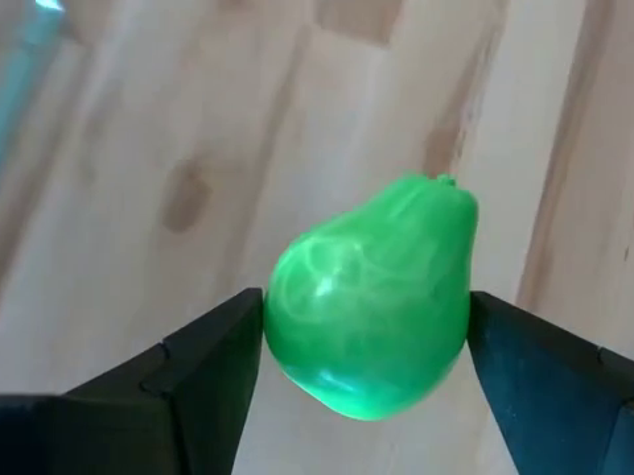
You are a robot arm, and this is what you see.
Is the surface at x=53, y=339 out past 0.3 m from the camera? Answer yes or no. no
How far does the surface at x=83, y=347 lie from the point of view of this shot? approx. 0.184 m
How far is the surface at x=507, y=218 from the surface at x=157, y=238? approx. 0.157 m
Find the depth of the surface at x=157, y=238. approx. 0.191 m
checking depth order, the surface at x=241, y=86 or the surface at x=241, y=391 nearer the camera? the surface at x=241, y=391
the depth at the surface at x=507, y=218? approx. 0.191 m
